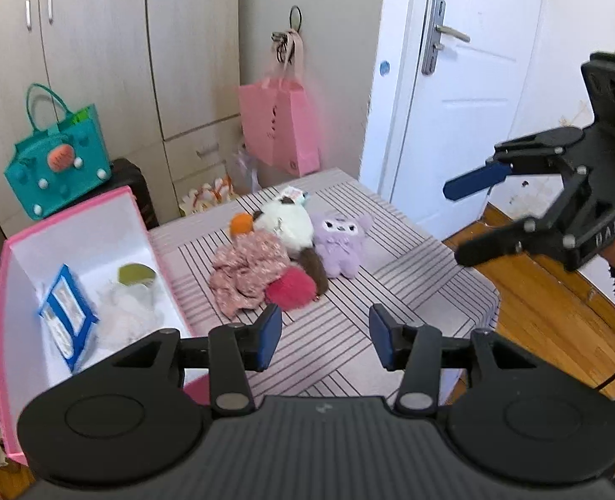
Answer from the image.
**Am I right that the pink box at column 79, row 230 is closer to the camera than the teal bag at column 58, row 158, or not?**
yes

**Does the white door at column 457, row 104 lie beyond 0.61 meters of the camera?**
yes

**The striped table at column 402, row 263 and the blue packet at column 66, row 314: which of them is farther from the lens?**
the striped table

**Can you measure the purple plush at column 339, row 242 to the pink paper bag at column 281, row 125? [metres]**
~0.595 meters

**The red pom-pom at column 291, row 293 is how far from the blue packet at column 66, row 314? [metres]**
~0.285 meters

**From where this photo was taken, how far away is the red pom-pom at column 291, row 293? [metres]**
~0.354 meters

